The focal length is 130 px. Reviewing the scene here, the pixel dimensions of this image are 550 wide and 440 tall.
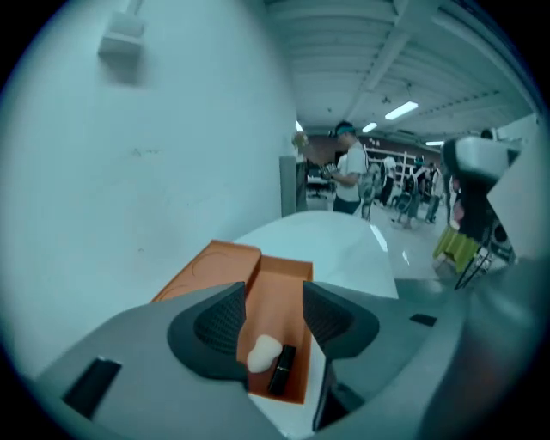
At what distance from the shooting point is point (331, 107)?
2.620 meters

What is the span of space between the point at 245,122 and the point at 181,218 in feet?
1.624

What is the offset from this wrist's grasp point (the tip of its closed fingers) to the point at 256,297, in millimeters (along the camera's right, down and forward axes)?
(-44, 110, 137)

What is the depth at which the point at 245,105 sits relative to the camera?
0.472m

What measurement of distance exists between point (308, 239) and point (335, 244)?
0.311 feet

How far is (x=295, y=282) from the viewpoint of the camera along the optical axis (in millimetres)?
280

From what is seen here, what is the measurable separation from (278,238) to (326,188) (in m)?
3.447

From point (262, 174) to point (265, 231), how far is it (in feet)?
1.273

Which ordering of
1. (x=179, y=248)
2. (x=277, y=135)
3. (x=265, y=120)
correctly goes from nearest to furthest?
(x=179, y=248)
(x=265, y=120)
(x=277, y=135)

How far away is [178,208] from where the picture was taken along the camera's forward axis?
0.937 feet

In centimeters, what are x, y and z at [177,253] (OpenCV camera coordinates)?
(-25.2, 8.9, 28.9)

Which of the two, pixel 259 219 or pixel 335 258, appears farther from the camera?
pixel 259 219

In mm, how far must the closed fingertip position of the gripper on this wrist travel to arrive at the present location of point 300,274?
198

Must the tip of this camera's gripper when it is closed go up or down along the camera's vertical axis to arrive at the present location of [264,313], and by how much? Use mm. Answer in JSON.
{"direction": "down", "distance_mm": 124}

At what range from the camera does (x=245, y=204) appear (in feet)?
1.954

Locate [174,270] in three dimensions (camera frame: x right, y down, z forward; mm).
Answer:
(-259, 132, 280)

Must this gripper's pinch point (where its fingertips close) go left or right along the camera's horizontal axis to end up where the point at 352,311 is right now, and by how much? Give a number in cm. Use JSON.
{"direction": "right", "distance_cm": 2.6}

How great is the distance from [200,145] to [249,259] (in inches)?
13.57

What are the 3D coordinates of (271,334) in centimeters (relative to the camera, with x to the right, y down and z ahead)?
(-0.3, 19.7, 18.0)

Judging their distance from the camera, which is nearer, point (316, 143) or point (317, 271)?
point (317, 271)

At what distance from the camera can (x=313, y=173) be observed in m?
3.352

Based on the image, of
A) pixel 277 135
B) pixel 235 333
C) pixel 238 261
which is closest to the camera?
pixel 235 333

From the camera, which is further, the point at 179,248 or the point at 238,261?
the point at 179,248

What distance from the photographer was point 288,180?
1.037 m

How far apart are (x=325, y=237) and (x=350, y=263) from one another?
0.457 ft

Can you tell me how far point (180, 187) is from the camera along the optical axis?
28.5 cm

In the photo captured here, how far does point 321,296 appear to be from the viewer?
0.216 feet
